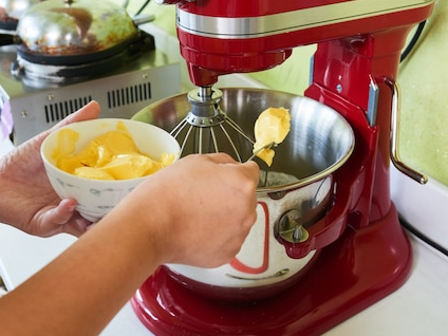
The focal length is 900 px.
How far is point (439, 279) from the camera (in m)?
0.981
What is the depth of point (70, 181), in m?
0.840
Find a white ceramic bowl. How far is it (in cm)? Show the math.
Position in the image: (104, 189)
Opposite edges: (55, 190), (165, 131)
Size in pixels = √((165 - 55)² + (190 - 131)²) = 125 px
Real size ≈ 11.8 cm
Distance = focal length × real size / size in pixels = 900 × 11.8 / 125 = 85.0 cm
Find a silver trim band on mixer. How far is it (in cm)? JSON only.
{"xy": [303, 16], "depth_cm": 84.0}
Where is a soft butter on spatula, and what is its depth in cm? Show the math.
Position in the image: (271, 132)
Opposite edges: (260, 159), (279, 108)
Size in pixels = √((279 - 260)² + (159 - 108)²) = 54 px
Real size ≈ 5.5 cm
Distance = focal length × real size / size in pixels = 900 × 5.5 / 54 = 91.7 cm
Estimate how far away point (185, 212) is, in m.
0.747
